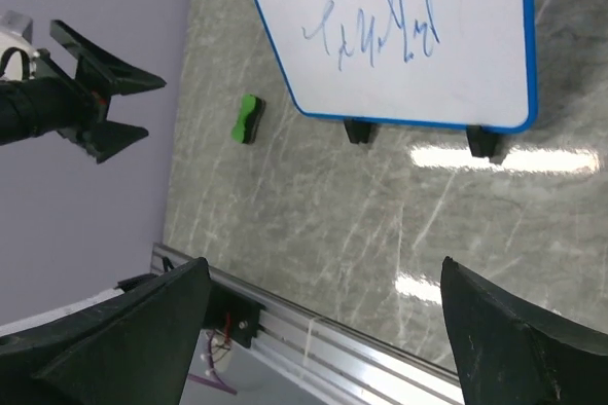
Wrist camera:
Only counting the approach direction, the whiteboard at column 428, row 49 is forward of the fingertip plane by 9.3 in.
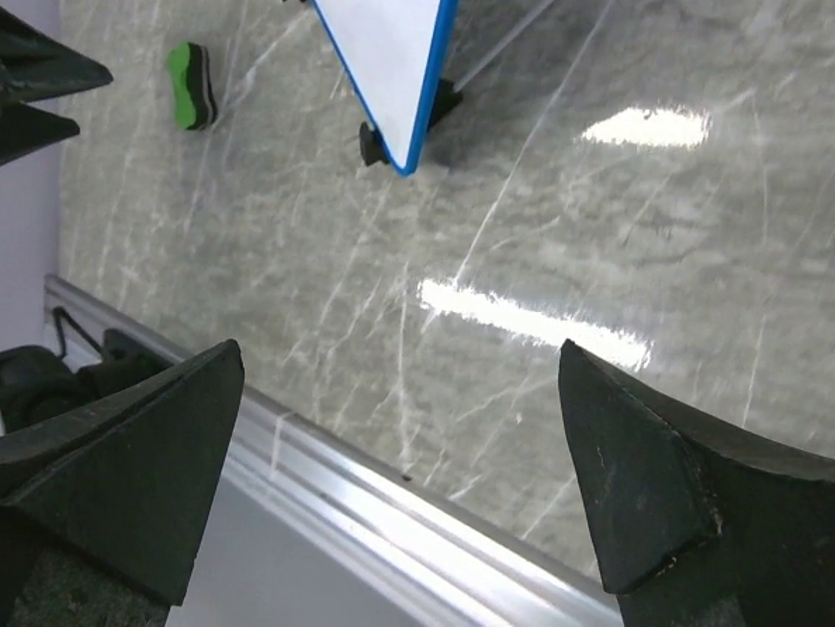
Only counting the approach direction, the whiteboard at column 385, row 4 is forward of the fingertip plane by 7.4 in.
